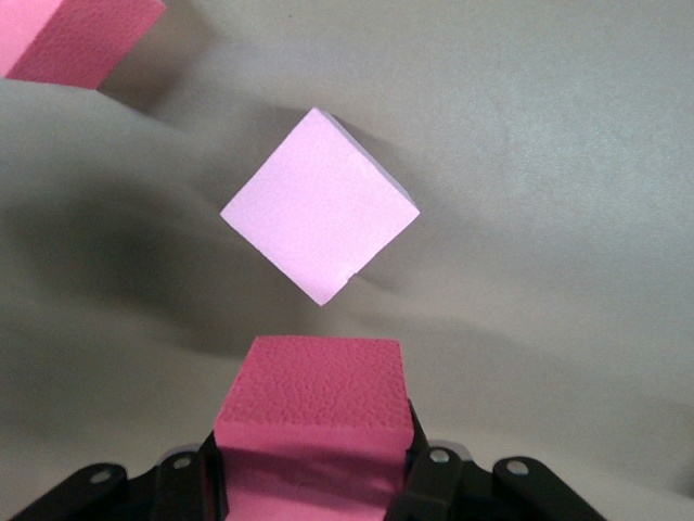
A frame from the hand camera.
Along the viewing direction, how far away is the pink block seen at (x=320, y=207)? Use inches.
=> 6.8 inches.
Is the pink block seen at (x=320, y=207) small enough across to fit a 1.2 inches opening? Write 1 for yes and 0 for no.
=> 0
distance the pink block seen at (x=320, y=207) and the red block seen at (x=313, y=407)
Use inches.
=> 3.1 inches.
